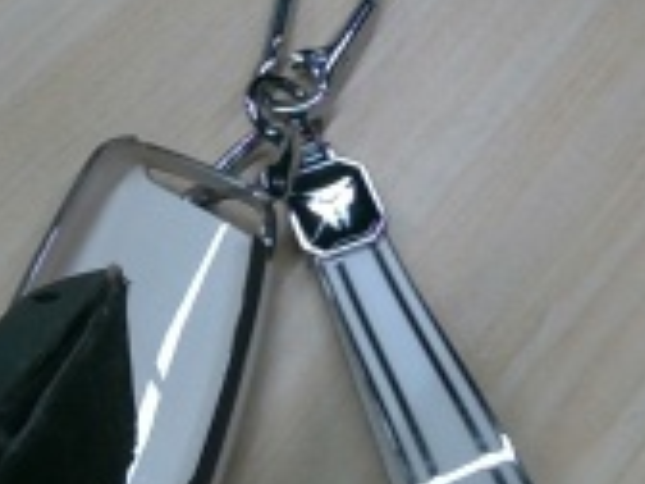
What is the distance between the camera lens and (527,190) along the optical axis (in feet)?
0.530

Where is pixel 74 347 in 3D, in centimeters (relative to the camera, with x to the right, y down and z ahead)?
(-2.4, 1.1, 8.3)

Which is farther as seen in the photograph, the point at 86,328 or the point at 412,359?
the point at 412,359

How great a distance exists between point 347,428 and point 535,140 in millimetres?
69

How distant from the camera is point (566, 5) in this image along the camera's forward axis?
0.591 ft

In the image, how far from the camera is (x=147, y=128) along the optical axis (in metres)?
0.168

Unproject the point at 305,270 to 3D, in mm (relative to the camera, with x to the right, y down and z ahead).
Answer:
(-3, 5, 155)

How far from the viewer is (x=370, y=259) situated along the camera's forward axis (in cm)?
14.8

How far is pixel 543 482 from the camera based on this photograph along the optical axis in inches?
5.46

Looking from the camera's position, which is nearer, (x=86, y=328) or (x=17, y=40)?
(x=86, y=328)

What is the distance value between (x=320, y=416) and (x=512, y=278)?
1.73 inches

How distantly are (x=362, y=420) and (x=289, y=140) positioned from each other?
0.053m

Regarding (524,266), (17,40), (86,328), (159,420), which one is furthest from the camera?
(17,40)

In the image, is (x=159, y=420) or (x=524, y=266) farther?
(x=524, y=266)

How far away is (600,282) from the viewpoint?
153mm

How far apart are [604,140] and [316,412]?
3.13 inches

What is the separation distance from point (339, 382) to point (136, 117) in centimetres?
6.8

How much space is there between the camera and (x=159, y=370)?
135 mm

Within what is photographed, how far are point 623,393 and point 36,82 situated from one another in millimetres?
129

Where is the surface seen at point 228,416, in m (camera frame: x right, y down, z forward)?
(-0.015, 0.028, 0.133)

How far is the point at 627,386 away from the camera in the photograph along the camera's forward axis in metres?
0.145

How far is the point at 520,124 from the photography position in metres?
0.168

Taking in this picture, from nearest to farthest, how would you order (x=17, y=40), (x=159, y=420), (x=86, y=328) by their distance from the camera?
1. (x=86, y=328)
2. (x=159, y=420)
3. (x=17, y=40)
